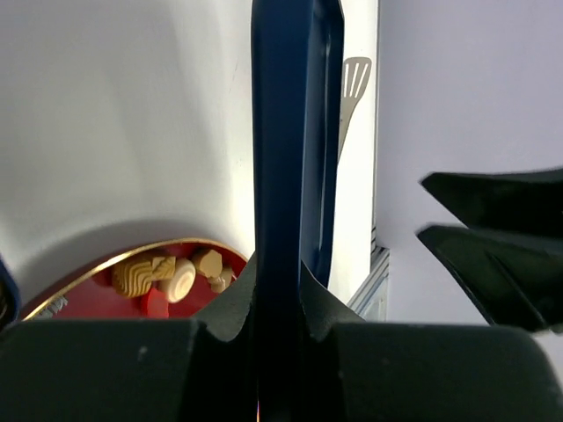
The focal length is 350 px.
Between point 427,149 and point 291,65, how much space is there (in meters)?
0.674

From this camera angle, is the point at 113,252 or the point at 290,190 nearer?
the point at 290,190

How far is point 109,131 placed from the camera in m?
0.229

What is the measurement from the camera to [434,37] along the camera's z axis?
22.88 inches

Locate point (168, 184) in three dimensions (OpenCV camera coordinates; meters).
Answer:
(-0.092, -0.023, 0.277)

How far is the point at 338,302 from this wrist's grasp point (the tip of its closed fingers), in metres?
0.065

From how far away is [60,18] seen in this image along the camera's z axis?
19.3 centimetres

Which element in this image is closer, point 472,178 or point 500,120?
point 472,178

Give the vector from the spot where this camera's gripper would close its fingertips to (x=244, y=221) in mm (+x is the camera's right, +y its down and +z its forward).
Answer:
(-36, -9, 218)

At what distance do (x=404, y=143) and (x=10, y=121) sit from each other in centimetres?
64.6

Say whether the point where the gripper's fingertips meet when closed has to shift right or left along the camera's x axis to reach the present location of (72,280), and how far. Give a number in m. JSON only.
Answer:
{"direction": "left", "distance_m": 0.127}

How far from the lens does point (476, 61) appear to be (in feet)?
1.845

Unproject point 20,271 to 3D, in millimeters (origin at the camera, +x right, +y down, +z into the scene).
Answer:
(-156, 35, 203)

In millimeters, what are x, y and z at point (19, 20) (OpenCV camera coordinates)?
(-137, -101, 179)

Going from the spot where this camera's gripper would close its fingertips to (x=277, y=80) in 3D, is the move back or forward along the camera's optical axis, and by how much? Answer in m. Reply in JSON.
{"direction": "back", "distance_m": 0.085}

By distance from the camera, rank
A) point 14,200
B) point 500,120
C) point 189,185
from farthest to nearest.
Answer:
point 500,120, point 189,185, point 14,200

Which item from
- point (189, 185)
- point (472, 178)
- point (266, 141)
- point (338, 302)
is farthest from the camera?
point (189, 185)

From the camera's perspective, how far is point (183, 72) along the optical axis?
26.7 centimetres

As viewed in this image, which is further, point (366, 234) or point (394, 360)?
point (366, 234)

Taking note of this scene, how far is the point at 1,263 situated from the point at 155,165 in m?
0.131

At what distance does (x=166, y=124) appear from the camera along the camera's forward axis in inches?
10.39

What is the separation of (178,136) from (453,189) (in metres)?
0.210

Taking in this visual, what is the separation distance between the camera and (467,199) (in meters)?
0.238

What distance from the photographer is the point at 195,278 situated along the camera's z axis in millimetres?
318

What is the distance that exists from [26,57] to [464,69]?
613mm

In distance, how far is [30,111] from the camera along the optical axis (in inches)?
7.51

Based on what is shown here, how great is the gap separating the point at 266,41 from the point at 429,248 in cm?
15.9
